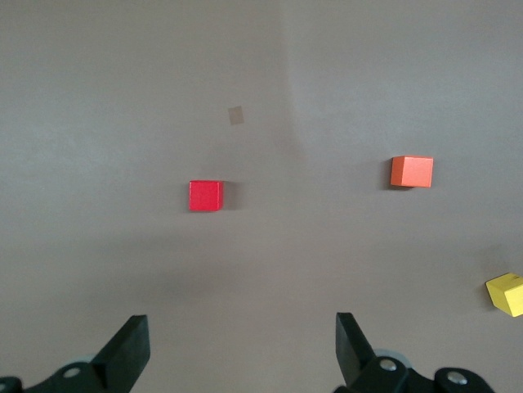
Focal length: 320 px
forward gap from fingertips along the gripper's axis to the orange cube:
355 millimeters.
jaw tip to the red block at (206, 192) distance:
373 millimeters.
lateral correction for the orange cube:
Right.
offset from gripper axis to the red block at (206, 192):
85 millimeters to the left and 43 millimeters up.
